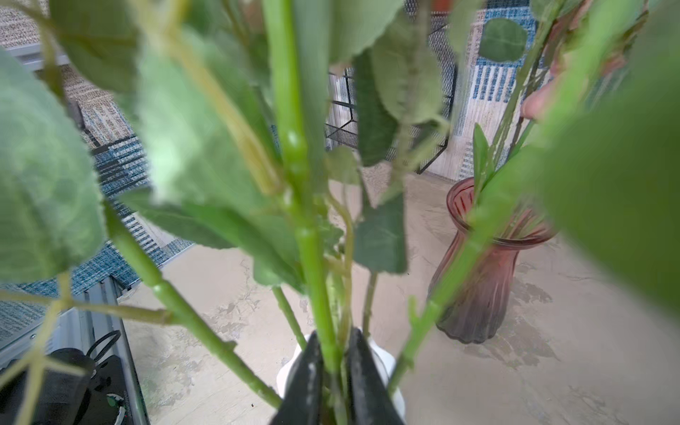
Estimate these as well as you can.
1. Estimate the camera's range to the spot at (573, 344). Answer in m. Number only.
0.333
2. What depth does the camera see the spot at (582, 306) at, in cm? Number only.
36.4
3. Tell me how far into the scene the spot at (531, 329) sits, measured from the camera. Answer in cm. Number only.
35.2
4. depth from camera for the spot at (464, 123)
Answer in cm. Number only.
55.5
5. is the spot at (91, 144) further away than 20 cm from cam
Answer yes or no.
yes
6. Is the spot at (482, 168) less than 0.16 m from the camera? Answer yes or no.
no
